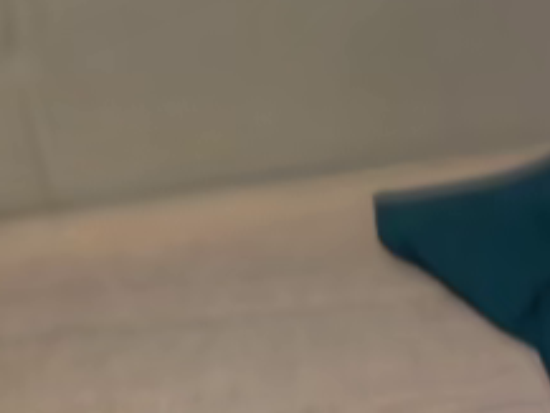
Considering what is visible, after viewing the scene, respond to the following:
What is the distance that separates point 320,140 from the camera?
2.288 feet

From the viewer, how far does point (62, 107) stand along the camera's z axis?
640mm

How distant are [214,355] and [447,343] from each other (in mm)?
135

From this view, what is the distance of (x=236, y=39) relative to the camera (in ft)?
2.097

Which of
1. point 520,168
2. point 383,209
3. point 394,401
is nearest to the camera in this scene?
point 394,401

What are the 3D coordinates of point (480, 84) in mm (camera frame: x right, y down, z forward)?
(153, -95, 697)

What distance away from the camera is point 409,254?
1.923 ft

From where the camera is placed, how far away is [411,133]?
0.708 m

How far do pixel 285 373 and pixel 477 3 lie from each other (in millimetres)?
328

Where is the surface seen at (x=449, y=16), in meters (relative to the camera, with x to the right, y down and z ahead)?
(0.124, -0.142, 0.662)

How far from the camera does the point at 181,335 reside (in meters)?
0.535

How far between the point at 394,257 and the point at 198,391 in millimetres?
178

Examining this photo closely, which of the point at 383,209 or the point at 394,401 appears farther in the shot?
the point at 383,209

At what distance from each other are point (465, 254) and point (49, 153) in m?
0.321

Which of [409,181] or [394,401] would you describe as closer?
[394,401]

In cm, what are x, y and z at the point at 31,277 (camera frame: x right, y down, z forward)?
(-18.3, 5.4, 60.2)

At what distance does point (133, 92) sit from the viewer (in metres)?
0.646

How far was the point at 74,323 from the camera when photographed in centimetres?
55.1

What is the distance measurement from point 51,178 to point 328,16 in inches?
9.98

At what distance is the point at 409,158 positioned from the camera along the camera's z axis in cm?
71.6

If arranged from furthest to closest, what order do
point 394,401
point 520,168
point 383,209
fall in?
point 520,168 → point 383,209 → point 394,401

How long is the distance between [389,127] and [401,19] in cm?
9.0
